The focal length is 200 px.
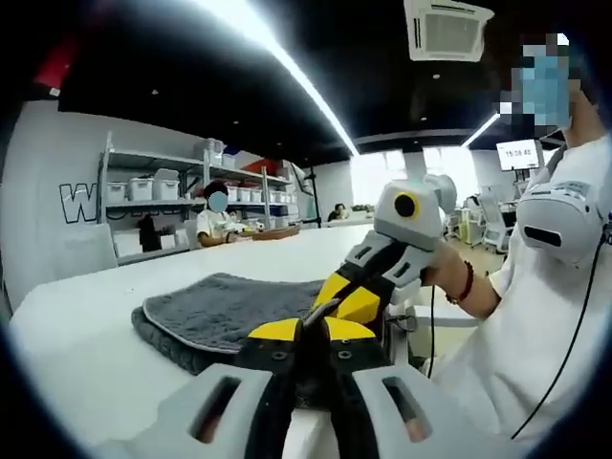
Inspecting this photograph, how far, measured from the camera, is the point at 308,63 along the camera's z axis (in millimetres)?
2000

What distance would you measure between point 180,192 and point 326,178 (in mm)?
4117

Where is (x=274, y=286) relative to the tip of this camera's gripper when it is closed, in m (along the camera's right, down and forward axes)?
(-0.058, 0.049, 0.213)

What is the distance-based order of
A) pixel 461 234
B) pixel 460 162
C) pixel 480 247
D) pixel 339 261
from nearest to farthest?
pixel 339 261, pixel 480 247, pixel 461 234, pixel 460 162

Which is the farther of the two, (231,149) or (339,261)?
(231,149)

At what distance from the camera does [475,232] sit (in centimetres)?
298.8

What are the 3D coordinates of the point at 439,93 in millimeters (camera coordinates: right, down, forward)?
(2367, -2480, 2481)

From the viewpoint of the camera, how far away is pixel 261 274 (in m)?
0.509

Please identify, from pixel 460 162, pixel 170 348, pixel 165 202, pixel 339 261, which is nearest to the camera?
pixel 170 348

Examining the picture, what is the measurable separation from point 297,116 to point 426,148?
3.985m

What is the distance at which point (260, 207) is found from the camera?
3.959 meters

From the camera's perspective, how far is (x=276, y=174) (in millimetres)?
4865

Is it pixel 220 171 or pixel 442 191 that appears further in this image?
pixel 220 171

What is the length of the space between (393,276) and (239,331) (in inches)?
6.59

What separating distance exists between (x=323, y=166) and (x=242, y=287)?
231.40 inches

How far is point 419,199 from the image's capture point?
0.163 metres

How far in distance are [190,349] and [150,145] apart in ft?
10.925

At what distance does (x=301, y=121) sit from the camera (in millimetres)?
3719

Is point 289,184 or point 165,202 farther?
point 289,184

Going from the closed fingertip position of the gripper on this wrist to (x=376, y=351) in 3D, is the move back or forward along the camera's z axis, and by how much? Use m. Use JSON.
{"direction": "back", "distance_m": 0.052}

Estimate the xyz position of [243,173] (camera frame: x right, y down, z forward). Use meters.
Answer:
(-1.212, -1.011, 3.454)

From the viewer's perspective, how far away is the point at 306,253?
0.762 meters

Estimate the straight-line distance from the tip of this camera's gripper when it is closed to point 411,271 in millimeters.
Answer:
100

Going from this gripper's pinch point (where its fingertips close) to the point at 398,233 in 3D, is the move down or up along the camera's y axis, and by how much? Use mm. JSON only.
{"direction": "up", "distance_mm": 46}

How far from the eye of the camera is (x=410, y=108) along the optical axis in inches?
128.62

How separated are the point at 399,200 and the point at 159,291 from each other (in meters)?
0.526

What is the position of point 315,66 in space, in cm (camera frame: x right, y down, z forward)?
(7.1, -219.2, 207.3)
